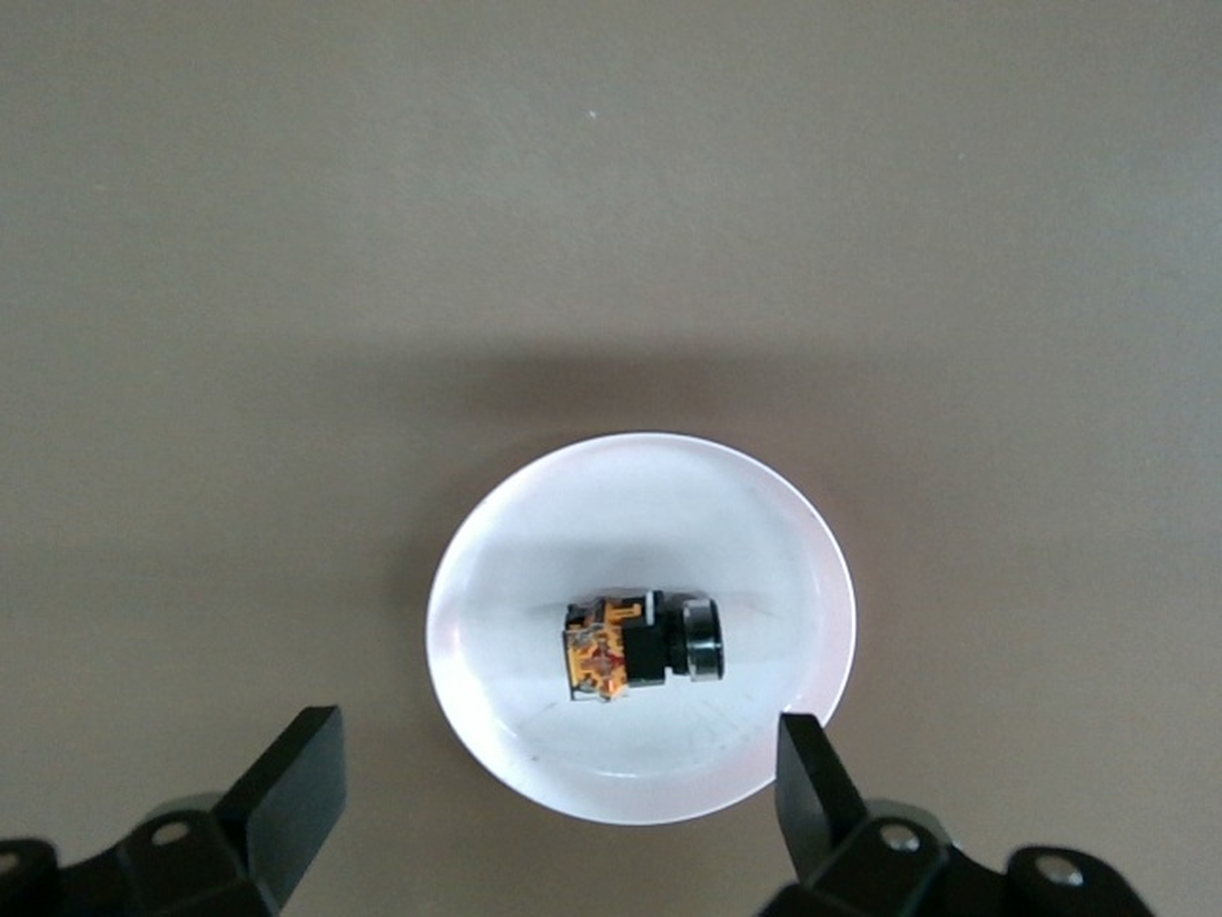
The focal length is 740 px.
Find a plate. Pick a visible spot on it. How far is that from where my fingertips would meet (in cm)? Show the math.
Where the fingertips would meet: at (567, 730), depth ≈ 16.4 cm
Plate: at (631, 511), depth ≈ 32.3 cm
Forward = object depth - fingertip depth = 32.3 - 16.4 = 15.9 cm
Right of the fingertips ≈ 1.7 cm
Down from the fingertips ≈ -3.8 cm
Distance = sqrt(forward^2 + right^2 + down^2) = sqrt(15.9^2 + 1.7^2 + (-3.8)^2) = 16.4 cm
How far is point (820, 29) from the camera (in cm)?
28.2
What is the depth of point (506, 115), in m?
0.28
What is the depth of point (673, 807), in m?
0.35
